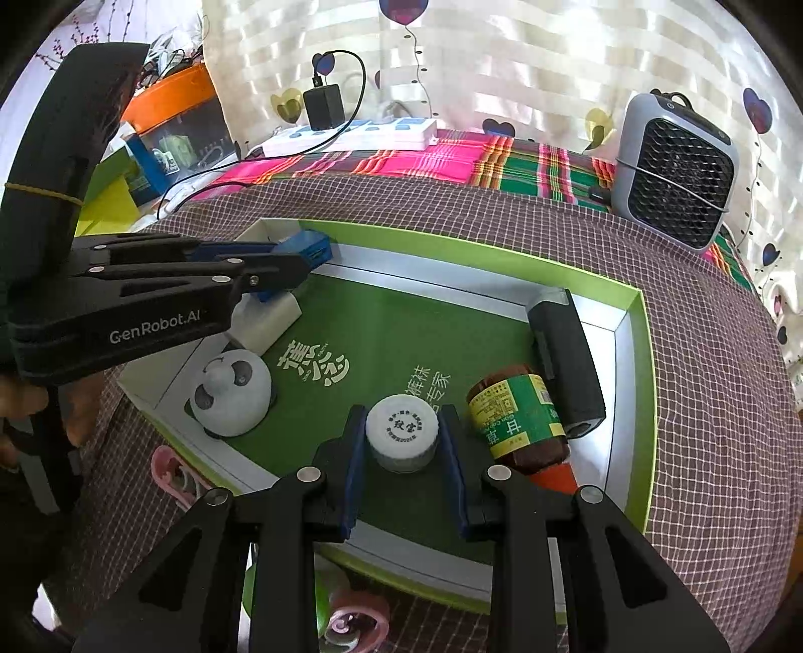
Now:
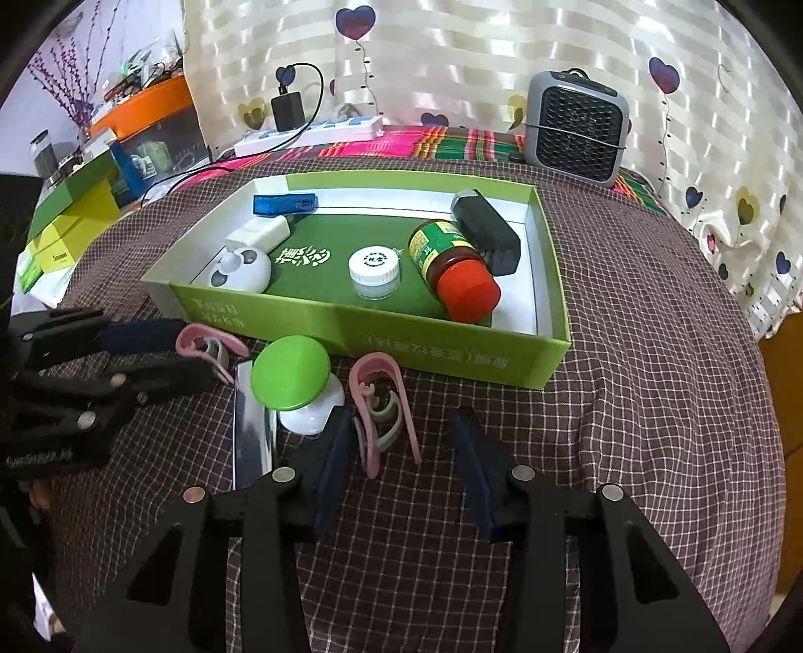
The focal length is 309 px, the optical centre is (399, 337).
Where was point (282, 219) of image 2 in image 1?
[291, 299]
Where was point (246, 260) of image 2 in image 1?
[238, 379]
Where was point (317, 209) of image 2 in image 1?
[341, 269]
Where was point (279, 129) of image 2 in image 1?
[313, 128]
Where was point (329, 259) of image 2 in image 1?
[347, 378]
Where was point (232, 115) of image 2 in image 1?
[263, 107]
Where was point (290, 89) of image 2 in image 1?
[327, 80]
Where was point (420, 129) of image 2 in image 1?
[481, 139]
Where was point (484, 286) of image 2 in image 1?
hidden
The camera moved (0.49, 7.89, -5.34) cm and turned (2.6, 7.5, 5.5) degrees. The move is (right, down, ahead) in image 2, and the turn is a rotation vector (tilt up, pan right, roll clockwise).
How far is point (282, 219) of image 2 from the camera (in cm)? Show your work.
In image 1: (291, 299)
Lens distortion: too large to triangulate
Depth ≈ 20.0 cm
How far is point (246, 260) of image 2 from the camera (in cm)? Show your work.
In image 1: (238, 379)
Lens distortion: too large to triangulate
Depth ≈ 16.7 cm
